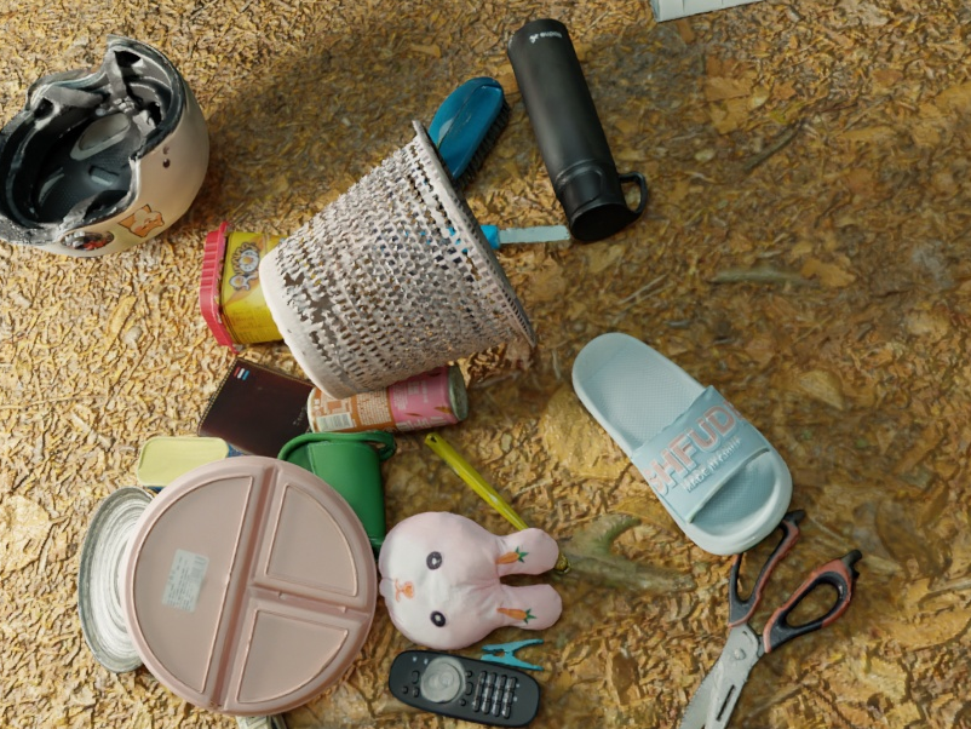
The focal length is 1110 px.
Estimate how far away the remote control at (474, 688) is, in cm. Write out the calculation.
Edges: (389, 673), (539, 704)
Actual size parallel to the image plane: about 13.2 cm
Apparent size = sqrt((539 - 389)^2 + (704 - 673)^2) = 153 px
Depth = focal length * actual size / apparent size = 1110 * 13.2 / 153 = 95.8 cm
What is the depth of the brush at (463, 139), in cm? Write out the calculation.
Edges: (501, 85), (445, 168)
Actual size parallel to the image plane: about 10.5 cm
Apparent size = sqrt((501 - 445)^2 + (168 - 85)^2) = 100 px
Depth = focal length * actual size / apparent size = 1110 * 10.5 / 100 = 116.5 cm
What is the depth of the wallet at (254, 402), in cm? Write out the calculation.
Edges: (216, 393), (308, 430)
Actual size parallel to the image plane: about 10.2 cm
Apparent size = sqrt((308 - 216)^2 + (430 - 393)^2) = 99 px
Depth = focal length * actual size / apparent size = 1110 * 10.2 / 99 = 114.4 cm
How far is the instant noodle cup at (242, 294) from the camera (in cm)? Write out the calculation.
Edges: (236, 230), (234, 350)
Actual size parallel to the image plane: about 12.4 cm
Apparent size = sqrt((236 - 234)^2 + (350 - 230)^2) = 120 px
Depth = focal length * actual size / apparent size = 1110 * 12.4 / 120 = 114.7 cm
